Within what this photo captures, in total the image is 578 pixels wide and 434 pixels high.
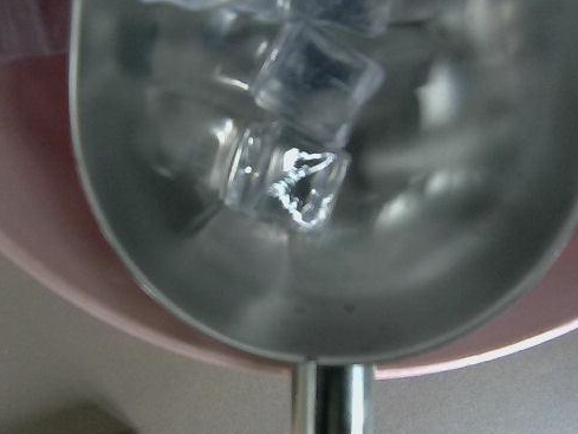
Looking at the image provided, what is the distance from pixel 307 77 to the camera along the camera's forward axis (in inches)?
5.23

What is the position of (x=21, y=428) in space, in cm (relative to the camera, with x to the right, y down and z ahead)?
(-10.7, 8.5, 21.6)

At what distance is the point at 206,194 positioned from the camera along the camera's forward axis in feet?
0.424

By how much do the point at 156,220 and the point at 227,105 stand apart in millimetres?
33

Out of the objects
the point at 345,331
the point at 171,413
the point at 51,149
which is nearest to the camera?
the point at 345,331

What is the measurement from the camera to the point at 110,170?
12.1 centimetres

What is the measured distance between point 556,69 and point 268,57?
0.223 feet

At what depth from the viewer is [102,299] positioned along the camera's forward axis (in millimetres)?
128

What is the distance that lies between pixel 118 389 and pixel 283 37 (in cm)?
15.5

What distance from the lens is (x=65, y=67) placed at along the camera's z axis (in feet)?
0.463

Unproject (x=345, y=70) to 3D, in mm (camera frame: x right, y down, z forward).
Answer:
(14, -35, 133)

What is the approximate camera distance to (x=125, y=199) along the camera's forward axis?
0.400 ft

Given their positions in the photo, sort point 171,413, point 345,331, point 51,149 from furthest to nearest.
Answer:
point 171,413, point 51,149, point 345,331

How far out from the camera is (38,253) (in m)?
0.123

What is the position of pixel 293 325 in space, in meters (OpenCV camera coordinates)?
(0.001, 0.024, 0.118)

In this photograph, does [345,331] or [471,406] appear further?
[471,406]

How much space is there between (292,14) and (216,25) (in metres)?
0.018

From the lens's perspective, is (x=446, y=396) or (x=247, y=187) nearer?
(x=247, y=187)

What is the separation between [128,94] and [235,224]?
39mm

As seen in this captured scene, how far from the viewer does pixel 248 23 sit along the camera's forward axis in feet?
0.438

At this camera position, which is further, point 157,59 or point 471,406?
point 471,406

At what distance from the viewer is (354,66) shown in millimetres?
133

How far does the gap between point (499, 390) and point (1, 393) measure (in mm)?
206
